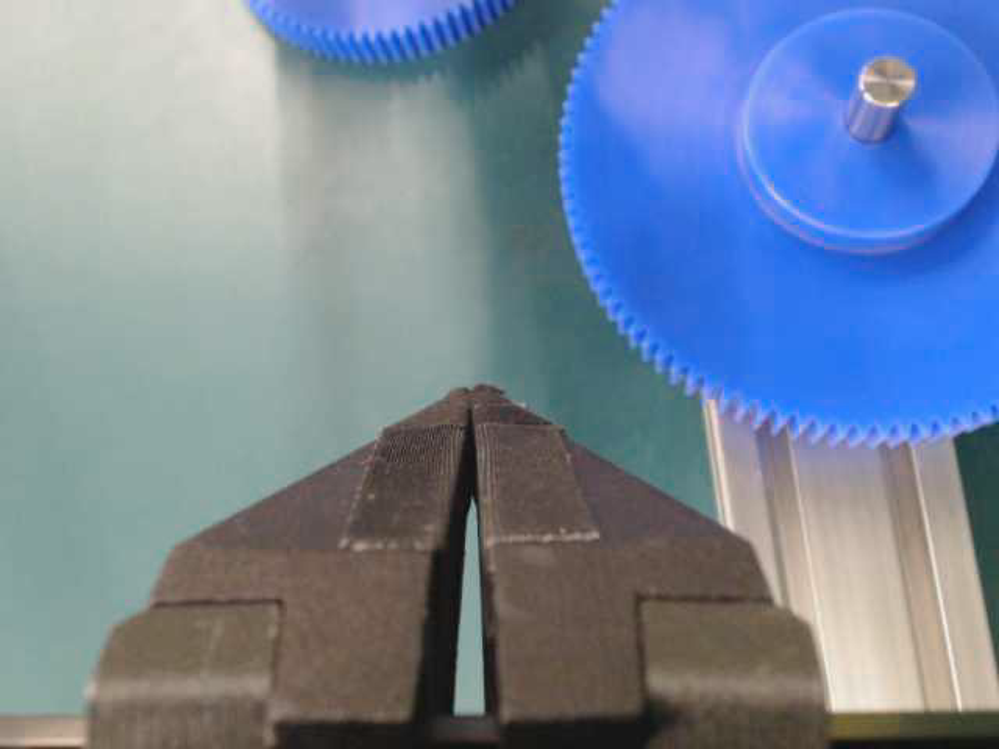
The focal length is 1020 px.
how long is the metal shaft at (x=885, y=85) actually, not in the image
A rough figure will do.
21 mm
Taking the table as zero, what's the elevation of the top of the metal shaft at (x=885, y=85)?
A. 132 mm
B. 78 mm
B. 78 mm
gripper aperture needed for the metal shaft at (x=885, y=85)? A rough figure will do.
11 mm
